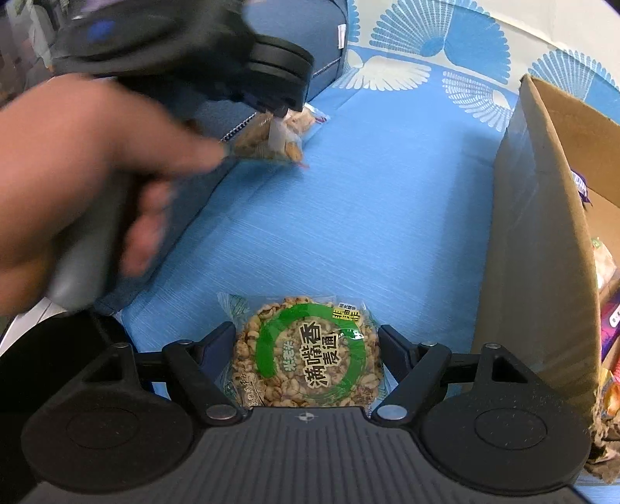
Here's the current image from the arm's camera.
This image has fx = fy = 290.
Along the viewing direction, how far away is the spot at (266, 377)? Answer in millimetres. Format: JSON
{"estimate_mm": 109}
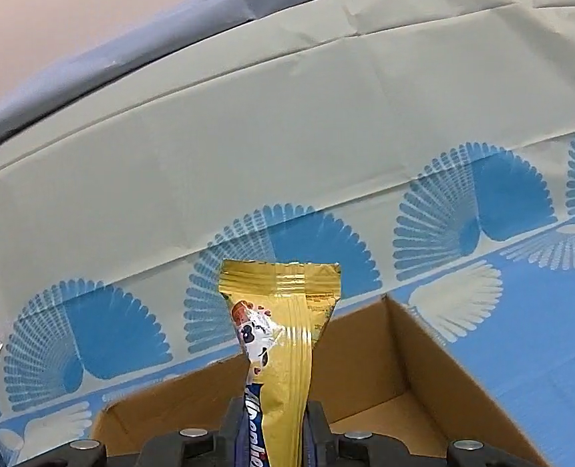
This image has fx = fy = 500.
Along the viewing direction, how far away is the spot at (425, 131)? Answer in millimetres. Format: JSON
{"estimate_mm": 686}
